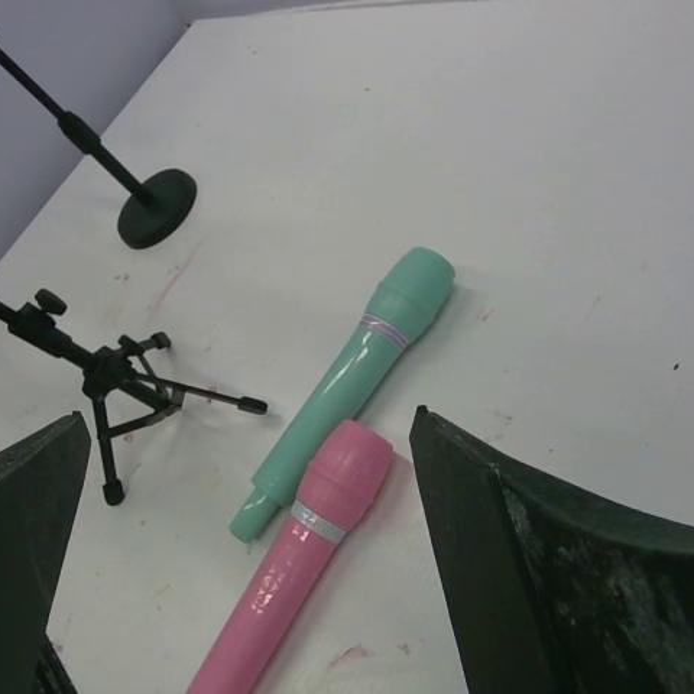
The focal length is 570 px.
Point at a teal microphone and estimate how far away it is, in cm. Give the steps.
Location: (408, 300)
Endpoints: (231, 528), (442, 256)
Apparent size = √((442 - 231)² + (528 - 256)²) = 344 px
Real size ≈ 23.2 cm
Distance = focal length · real size / apparent size = 570 · 23.2 / 344 = 38.4 cm
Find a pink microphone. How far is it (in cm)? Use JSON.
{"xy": [344, 477], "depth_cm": 33.8}
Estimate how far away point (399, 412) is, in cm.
38.5
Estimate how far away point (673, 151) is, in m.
0.374
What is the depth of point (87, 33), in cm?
86.1
